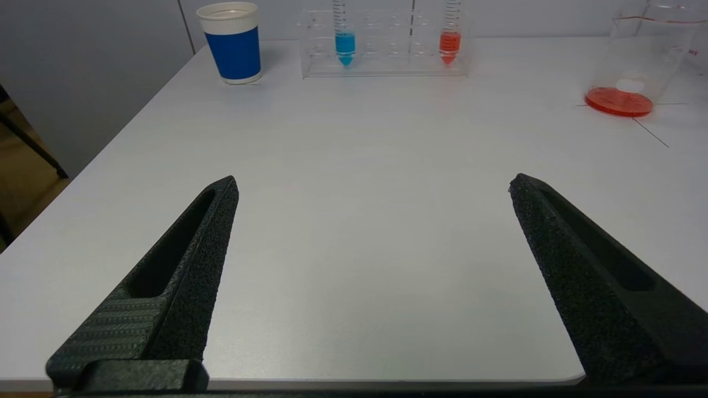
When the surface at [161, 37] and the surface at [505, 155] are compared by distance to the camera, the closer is the surface at [505, 155].
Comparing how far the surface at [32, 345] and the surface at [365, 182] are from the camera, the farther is the surface at [365, 182].
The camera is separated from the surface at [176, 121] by 44 cm.
